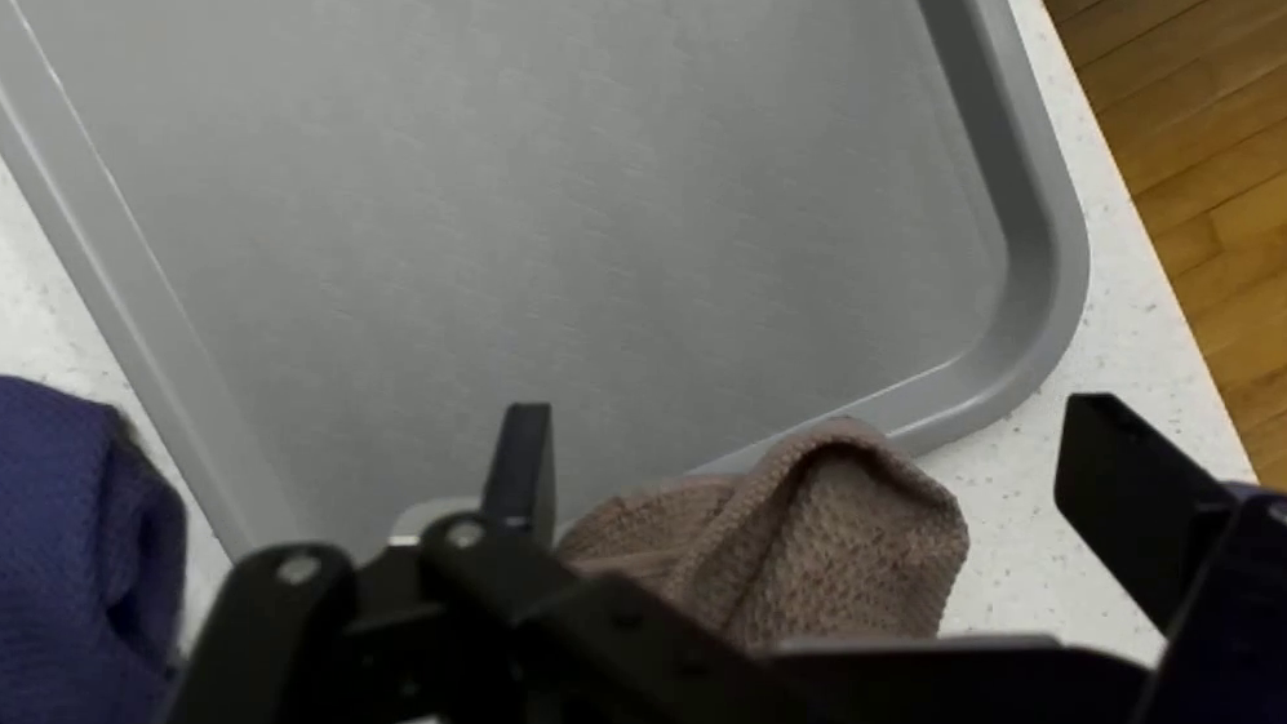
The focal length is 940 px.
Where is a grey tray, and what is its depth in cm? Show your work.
Pixel: (474, 142)
Endpoints: (38, 214), (1078, 214)
Apparent size = 1078 − 38 = 1040 px
Real size ≈ 33.2 cm
Depth = focal length × real size ÷ apparent size = 940 × 33.2 ÷ 1040 = 30.0 cm
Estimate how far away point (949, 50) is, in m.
0.301
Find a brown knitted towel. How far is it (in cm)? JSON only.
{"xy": [795, 549], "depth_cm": 27.8}
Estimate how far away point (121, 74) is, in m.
0.307
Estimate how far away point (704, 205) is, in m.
0.314
